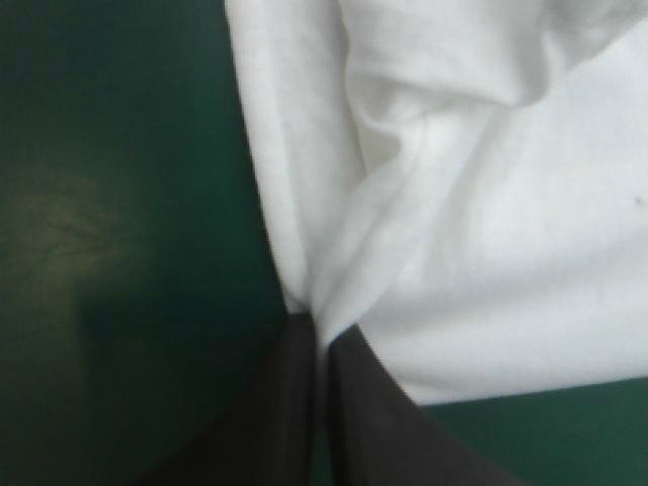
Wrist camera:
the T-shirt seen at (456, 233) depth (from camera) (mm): 112
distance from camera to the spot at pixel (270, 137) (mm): 107
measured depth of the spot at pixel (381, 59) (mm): 104
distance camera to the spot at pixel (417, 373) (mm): 114
